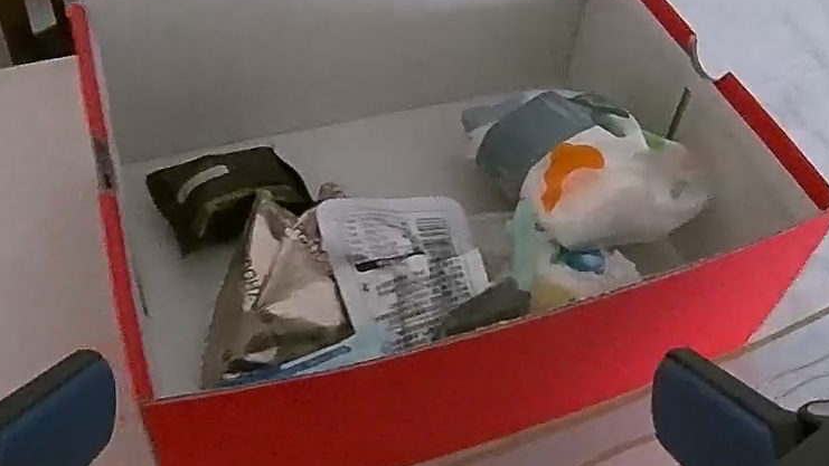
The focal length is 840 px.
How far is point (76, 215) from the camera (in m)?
0.40
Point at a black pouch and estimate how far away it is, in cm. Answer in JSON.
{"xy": [220, 191], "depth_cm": 38.1}
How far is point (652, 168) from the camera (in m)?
0.36
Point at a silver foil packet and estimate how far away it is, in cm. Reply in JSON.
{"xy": [282, 297], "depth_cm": 33.9}
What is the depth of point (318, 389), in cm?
24.2
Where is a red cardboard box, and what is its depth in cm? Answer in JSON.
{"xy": [461, 398], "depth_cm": 28.6}
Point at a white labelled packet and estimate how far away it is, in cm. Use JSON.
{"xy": [404, 263], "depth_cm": 34.8}
